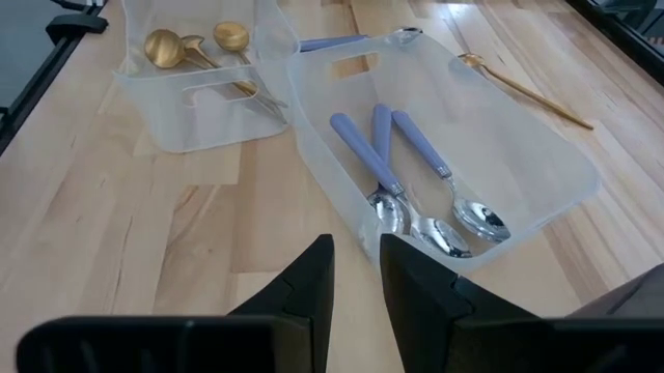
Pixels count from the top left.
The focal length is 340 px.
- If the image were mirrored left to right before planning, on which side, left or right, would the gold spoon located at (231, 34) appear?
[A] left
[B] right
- [B]
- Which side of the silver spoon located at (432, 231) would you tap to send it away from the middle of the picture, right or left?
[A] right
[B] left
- [B]
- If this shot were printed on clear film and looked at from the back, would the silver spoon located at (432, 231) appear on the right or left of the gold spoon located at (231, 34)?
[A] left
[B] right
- [A]
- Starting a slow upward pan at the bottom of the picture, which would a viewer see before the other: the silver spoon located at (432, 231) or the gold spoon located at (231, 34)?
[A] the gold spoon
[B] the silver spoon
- [B]
